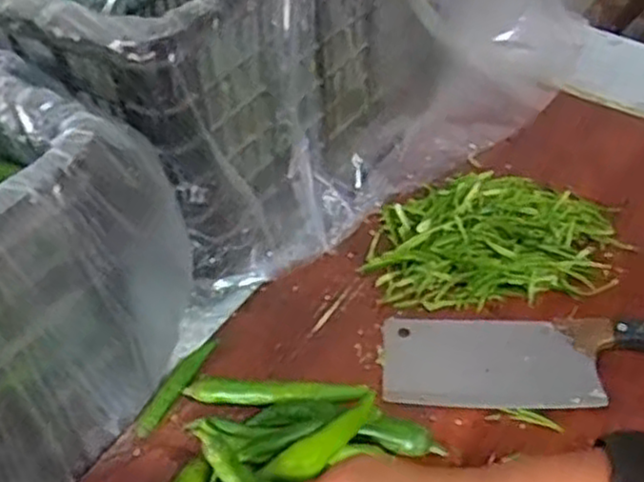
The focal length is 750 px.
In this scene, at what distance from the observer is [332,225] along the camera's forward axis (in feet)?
2.399

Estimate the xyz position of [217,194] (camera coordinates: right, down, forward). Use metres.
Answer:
(-0.085, -0.038, 0.617)

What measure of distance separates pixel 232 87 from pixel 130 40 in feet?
0.382

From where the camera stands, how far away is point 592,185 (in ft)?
2.988

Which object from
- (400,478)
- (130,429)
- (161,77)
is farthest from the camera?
(130,429)

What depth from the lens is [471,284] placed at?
0.697m

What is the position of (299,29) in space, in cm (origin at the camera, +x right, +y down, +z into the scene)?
(-1.9, -17.7, 63.2)

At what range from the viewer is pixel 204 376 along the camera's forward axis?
62.6 centimetres

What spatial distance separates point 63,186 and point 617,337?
472 millimetres

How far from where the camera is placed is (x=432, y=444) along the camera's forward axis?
0.575m

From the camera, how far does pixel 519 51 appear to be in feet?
2.839

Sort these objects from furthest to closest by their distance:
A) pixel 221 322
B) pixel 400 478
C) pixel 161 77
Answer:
pixel 221 322 > pixel 161 77 > pixel 400 478

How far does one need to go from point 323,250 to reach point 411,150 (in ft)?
0.538

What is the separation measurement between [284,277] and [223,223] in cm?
10.2

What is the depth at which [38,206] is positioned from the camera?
42.7 centimetres

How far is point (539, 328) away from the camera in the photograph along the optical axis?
66.4 centimetres

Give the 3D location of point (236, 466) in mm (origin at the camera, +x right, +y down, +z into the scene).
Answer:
(-60, 157, 524)

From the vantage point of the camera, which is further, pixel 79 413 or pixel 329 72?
pixel 329 72

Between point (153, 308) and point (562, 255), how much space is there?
0.391 m

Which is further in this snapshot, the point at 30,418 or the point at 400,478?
the point at 30,418

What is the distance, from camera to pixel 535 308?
693 mm

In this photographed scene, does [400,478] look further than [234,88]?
No

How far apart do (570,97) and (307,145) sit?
40.2cm
